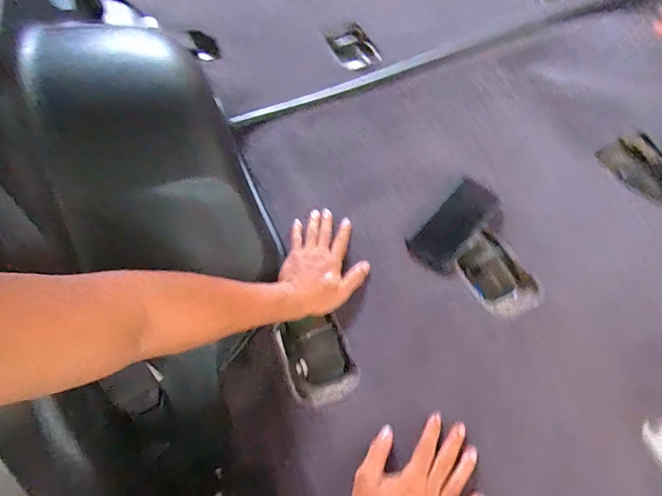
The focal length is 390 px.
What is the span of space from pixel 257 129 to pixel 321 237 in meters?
0.263

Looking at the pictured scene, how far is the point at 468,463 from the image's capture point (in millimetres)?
459

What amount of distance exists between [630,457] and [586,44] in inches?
29.26

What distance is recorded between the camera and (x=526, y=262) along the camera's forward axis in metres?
0.603

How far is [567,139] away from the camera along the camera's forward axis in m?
0.724

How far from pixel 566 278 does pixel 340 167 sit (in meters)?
0.400

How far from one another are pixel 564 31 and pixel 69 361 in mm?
979

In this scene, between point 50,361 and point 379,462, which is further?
point 379,462

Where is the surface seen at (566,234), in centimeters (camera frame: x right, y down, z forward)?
(36.7, -2.1, 61.1)

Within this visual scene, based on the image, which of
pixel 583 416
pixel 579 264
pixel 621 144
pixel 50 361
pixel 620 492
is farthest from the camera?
pixel 621 144

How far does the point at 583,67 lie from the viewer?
772 mm

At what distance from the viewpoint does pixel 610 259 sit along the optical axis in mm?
580

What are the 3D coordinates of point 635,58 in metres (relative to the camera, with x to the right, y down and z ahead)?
(0.590, -0.368, 0.756)

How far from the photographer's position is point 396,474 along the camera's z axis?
445 millimetres

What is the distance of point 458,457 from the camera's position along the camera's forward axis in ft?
1.512

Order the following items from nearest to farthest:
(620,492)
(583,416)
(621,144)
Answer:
1. (620,492)
2. (583,416)
3. (621,144)

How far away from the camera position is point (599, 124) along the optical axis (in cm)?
72.7

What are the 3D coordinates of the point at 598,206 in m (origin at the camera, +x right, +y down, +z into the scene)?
(0.435, -0.068, 0.636)

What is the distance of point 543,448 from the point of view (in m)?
0.486

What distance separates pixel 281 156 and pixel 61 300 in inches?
18.31

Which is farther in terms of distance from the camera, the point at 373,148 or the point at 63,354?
the point at 373,148

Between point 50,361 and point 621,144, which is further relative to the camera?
point 621,144

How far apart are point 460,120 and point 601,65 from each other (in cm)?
31.2
